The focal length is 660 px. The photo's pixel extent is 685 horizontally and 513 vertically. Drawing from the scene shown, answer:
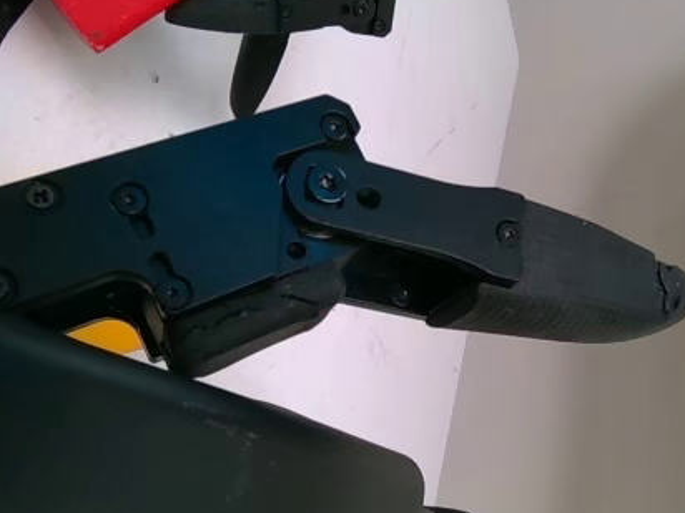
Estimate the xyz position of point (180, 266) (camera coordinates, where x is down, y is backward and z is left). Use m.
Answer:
(0.001, -0.080, 0.019)

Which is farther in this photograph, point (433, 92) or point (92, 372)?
point (433, 92)

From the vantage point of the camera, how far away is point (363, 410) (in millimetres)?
491

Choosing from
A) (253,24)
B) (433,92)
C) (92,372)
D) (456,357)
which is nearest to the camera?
(92,372)

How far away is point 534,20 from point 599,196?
34.1 cm

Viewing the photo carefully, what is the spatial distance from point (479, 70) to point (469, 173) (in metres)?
0.11

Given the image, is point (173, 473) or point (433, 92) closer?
point (173, 473)

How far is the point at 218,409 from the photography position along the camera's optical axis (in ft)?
0.23

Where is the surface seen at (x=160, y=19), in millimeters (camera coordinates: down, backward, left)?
(-104, -296, 79)

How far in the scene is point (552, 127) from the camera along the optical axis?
2.840 ft

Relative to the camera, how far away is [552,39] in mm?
945

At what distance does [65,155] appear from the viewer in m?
0.26

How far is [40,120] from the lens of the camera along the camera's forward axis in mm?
250

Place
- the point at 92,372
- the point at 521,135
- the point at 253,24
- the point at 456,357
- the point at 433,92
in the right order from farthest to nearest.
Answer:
the point at 521,135 > the point at 456,357 > the point at 433,92 > the point at 253,24 > the point at 92,372

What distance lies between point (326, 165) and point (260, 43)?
208 millimetres

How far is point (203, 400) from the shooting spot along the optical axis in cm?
6.9

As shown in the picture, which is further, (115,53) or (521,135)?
(521,135)

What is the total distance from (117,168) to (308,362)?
344 millimetres

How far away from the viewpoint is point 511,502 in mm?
634

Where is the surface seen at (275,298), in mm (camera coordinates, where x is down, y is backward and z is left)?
(6, -86, 9)

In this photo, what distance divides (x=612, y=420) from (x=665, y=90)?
44.0cm

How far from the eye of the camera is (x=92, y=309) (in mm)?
81
